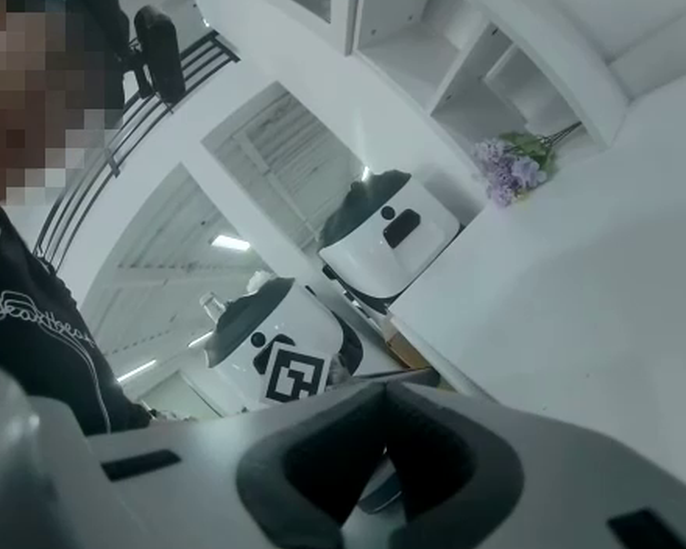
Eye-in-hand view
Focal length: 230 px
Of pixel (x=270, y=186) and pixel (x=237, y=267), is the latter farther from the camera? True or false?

true

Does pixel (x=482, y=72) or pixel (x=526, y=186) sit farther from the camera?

pixel (x=482, y=72)

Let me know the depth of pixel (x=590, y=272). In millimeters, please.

112 mm

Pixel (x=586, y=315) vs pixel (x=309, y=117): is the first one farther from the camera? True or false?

false

